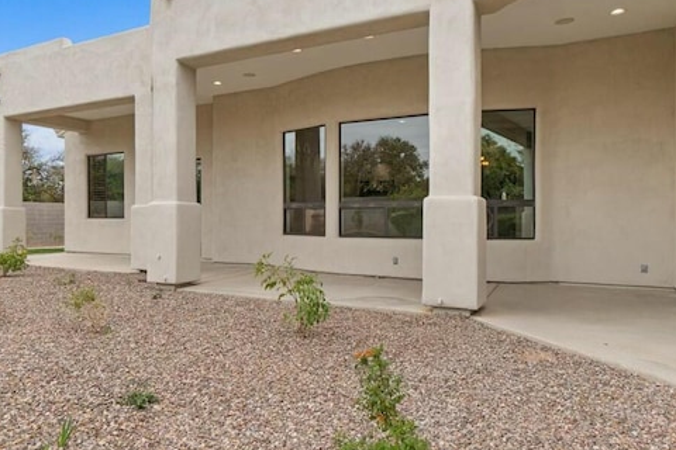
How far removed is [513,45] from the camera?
28.3 ft

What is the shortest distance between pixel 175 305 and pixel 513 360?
169 inches

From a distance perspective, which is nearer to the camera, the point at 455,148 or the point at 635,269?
the point at 455,148

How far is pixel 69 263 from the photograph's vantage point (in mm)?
11377

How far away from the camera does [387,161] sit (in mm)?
9389

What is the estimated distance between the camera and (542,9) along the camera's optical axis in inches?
280

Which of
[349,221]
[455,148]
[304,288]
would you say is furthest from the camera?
[349,221]

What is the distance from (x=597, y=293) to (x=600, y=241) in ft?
3.25

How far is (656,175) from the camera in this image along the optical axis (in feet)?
26.5

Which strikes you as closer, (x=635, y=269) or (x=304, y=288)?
(x=304, y=288)

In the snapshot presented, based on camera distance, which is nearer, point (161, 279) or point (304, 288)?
point (304, 288)

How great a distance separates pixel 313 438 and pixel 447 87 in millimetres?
4450

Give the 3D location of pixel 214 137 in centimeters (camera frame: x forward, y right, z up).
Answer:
(1181, -291, 207)

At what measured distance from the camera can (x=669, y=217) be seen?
316 inches

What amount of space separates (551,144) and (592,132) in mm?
600

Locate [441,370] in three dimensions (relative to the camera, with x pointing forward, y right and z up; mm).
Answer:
(4211, 830, -1184)

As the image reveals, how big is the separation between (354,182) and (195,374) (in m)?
6.21

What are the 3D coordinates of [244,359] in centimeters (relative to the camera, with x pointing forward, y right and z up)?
(440, -82, -117)

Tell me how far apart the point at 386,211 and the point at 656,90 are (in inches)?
177

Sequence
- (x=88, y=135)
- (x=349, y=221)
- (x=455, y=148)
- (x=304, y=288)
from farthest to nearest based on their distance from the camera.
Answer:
(x=88, y=135) → (x=349, y=221) → (x=455, y=148) → (x=304, y=288)

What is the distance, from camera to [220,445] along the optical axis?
111 inches

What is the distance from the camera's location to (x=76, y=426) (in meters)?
2.97

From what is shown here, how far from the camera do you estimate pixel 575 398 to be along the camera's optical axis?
11.9ft
